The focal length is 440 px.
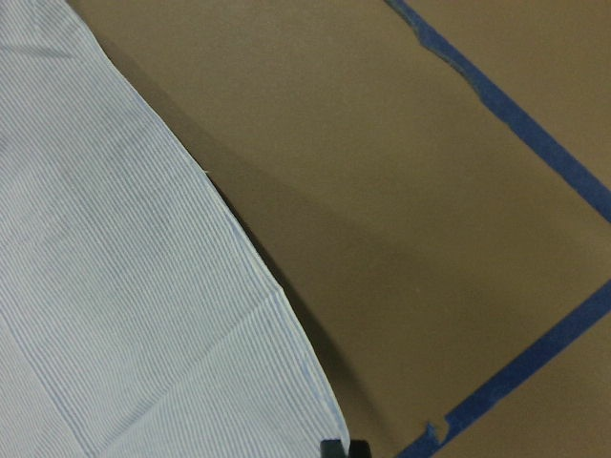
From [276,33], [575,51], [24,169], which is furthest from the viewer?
[24,169]

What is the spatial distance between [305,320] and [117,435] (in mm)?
124

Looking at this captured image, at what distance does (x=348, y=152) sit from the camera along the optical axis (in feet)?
0.720

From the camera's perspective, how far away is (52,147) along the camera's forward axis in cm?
25.2

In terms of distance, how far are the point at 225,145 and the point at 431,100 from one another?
107 millimetres

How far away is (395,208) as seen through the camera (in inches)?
8.39

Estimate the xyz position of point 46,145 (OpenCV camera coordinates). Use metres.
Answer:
(-0.149, -0.047, 0.253)

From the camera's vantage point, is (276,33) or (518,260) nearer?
(518,260)

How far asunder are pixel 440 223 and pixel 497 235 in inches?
1.01

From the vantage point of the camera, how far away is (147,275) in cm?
24.0

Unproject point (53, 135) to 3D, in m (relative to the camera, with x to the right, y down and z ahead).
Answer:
(-0.146, -0.053, 0.254)

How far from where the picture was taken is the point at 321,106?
0.223 m

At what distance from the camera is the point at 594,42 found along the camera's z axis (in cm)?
19.6

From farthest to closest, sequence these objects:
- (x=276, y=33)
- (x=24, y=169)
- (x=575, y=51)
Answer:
1. (x=24, y=169)
2. (x=276, y=33)
3. (x=575, y=51)

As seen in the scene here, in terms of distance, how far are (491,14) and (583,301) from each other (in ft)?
0.451

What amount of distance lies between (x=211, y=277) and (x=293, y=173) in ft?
0.227

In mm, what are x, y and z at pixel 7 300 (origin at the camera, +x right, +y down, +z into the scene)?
(-176, 43, 258)

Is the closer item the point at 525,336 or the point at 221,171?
the point at 525,336

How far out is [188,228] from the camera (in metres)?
0.236

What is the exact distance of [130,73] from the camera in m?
0.251

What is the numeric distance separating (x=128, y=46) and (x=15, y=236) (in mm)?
127

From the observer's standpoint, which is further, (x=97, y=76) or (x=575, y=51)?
(x=97, y=76)

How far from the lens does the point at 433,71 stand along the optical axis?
0.694 feet
